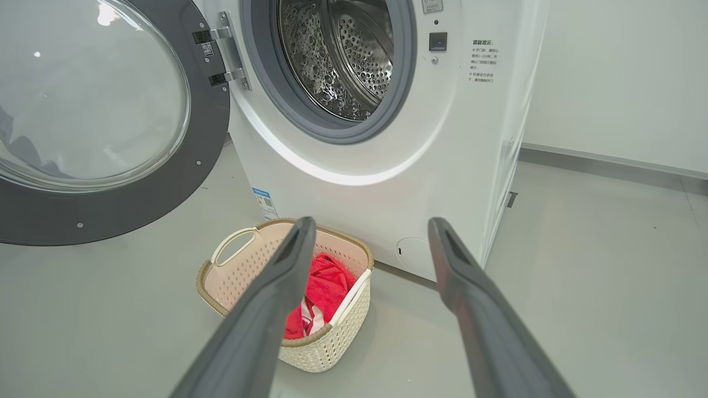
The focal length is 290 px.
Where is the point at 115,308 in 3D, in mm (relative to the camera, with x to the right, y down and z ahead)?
(-556, 255, 661)

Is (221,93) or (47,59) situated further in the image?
(221,93)

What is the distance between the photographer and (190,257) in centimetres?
77.2

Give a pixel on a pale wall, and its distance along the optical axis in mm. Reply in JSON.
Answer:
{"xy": [630, 77], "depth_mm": 706}

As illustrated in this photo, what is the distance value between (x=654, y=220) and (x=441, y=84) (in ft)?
2.43

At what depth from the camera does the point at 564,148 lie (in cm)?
89.2

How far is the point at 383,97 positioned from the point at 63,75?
42.5cm

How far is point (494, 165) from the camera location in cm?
38.0

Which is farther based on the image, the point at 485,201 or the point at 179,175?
the point at 179,175

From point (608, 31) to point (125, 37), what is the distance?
101.9cm

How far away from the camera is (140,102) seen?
1.406 feet

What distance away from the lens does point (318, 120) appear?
555mm

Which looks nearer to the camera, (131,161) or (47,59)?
(47,59)

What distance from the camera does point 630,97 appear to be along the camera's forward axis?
73.1 centimetres

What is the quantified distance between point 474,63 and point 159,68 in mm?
445

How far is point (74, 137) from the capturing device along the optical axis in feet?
1.27

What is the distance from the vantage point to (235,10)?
47.9 cm

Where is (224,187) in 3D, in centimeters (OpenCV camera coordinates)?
(-47.2, -4.3, 105.6)
